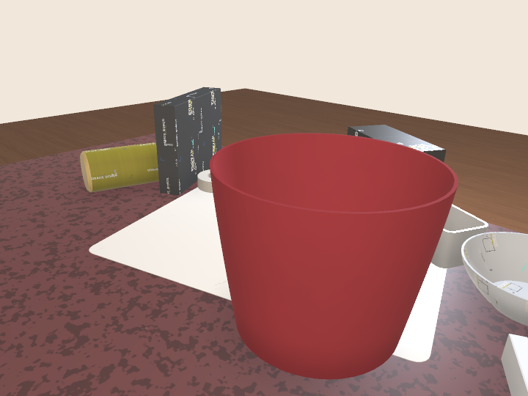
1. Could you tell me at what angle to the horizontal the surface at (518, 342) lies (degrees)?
0 degrees.
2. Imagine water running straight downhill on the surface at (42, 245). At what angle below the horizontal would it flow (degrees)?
0 degrees.
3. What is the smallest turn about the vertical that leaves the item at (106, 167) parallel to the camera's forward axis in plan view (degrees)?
59 degrees.
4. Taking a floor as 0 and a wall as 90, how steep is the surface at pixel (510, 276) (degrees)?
44 degrees.
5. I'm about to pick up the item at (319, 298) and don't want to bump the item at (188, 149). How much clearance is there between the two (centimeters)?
25 centimetres.
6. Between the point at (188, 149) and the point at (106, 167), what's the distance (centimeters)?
13 centimetres.
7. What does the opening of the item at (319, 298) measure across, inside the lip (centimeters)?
19 centimetres.
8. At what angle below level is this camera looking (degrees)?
23 degrees.
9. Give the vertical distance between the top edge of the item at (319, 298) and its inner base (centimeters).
15 centimetres.
